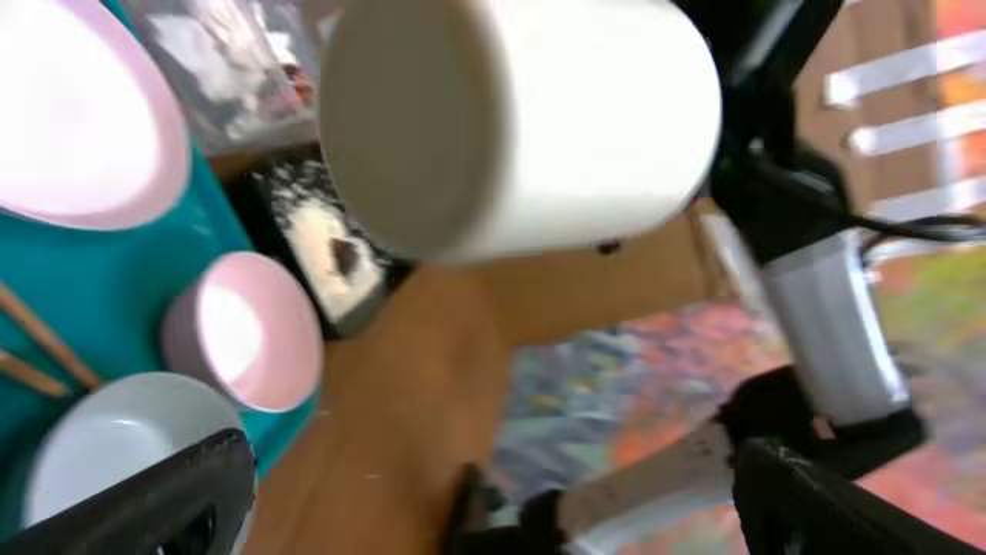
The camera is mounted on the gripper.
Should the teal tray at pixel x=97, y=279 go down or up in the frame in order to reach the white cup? up
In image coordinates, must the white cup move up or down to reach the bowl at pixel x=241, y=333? down
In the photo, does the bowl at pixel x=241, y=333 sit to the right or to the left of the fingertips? left
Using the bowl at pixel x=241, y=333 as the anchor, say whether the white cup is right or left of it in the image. right
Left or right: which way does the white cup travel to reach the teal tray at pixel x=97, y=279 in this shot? left
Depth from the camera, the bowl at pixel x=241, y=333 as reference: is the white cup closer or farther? closer
